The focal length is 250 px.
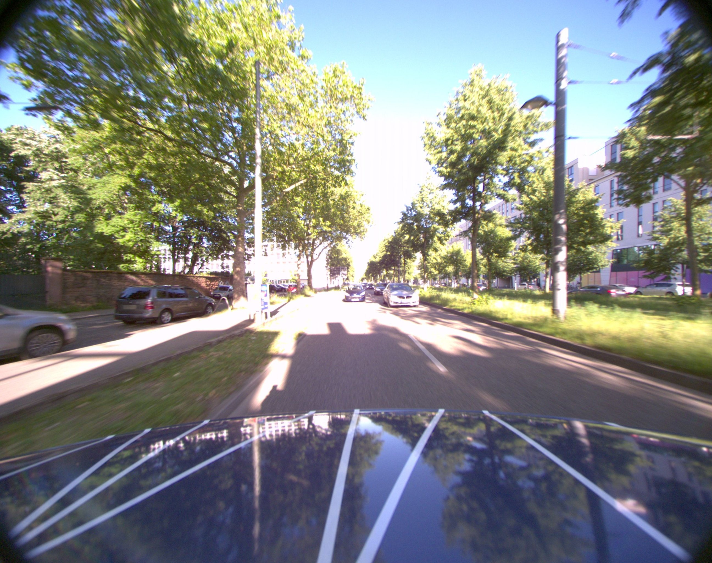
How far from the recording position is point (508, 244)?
30.1 meters

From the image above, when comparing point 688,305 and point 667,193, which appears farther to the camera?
point 667,193

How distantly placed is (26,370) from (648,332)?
13103 mm

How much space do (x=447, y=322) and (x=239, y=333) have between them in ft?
24.5

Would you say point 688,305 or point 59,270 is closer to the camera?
point 688,305

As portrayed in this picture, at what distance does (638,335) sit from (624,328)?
1.66 feet

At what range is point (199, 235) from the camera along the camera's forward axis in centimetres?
2506

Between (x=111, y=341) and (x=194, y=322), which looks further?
(x=194, y=322)

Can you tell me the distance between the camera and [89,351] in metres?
6.41

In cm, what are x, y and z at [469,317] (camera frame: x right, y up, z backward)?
(458, -135, -1024)

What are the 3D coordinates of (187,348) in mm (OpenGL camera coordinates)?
(-3853, -1452, -5665)

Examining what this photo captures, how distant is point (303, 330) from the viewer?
8068mm

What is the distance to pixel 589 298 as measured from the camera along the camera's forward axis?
16730 mm

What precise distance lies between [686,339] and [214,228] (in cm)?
3315

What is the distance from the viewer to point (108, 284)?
1722cm

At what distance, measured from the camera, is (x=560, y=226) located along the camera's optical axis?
286 inches

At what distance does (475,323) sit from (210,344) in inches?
342

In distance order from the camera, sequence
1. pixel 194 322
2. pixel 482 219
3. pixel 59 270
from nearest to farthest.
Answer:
pixel 194 322
pixel 482 219
pixel 59 270

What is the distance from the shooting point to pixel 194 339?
664 centimetres

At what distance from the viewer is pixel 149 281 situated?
66.4 ft

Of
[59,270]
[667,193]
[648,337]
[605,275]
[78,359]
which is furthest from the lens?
[605,275]

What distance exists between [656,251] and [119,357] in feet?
129

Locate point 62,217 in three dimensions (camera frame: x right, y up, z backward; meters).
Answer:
(-29.06, 6.54, -24.67)
